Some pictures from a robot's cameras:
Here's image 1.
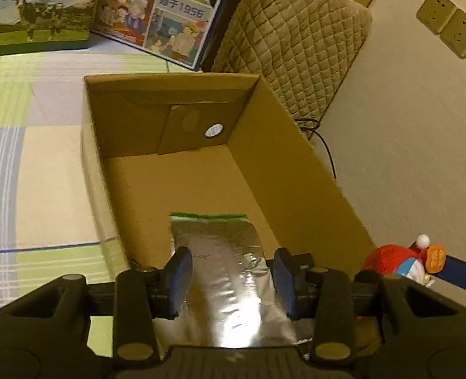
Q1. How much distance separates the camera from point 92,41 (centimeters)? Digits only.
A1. 51.4

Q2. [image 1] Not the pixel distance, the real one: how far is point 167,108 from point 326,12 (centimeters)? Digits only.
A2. 51.6

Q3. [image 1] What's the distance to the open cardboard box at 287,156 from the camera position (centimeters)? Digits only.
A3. 37.7

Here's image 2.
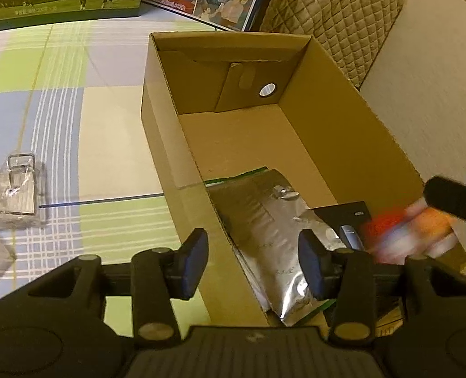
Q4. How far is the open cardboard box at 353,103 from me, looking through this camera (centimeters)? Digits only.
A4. 35.6

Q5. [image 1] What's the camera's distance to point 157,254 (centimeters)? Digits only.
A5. 35.7

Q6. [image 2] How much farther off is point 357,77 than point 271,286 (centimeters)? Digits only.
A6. 60.2

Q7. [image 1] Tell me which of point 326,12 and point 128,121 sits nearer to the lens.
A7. point 128,121

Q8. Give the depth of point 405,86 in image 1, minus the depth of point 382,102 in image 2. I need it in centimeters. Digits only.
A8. -15.8

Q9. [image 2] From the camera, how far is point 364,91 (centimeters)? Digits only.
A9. 91.6

